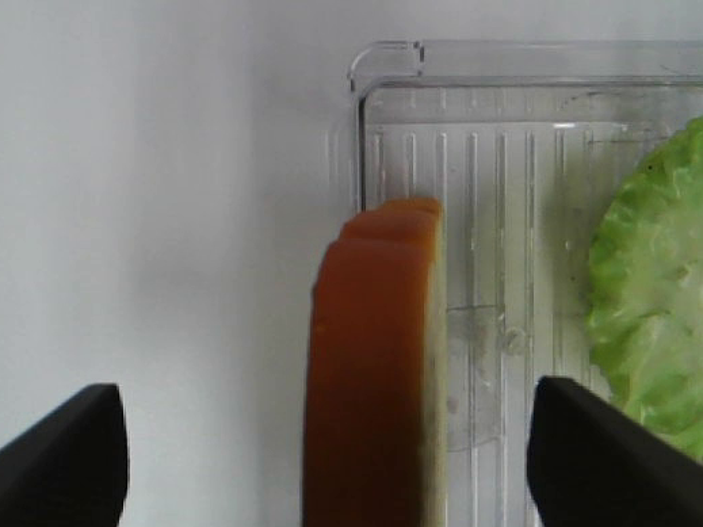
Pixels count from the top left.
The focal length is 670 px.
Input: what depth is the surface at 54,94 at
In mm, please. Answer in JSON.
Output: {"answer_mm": 213}
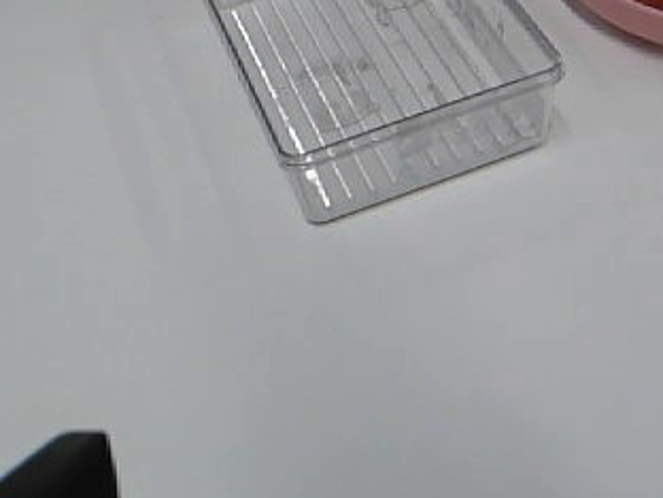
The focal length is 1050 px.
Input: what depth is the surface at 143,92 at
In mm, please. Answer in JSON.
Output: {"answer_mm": 551}
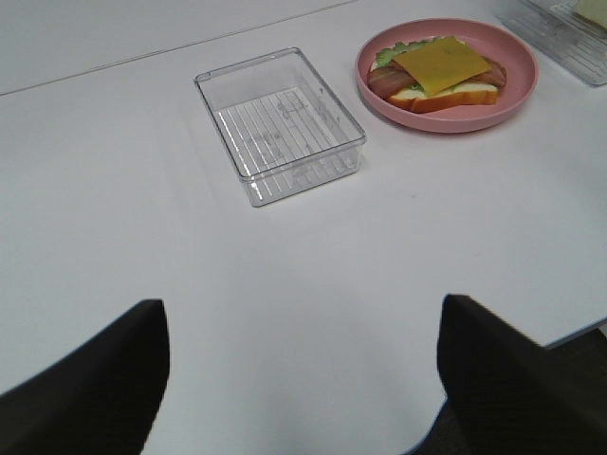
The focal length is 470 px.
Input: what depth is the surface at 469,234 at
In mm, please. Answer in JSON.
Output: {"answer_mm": 436}
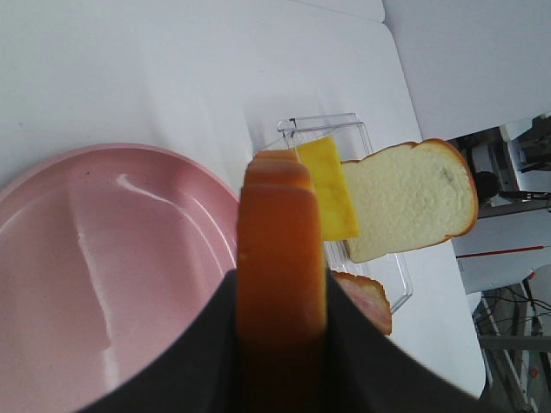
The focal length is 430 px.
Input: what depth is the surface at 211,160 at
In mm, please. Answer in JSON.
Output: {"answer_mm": 345}
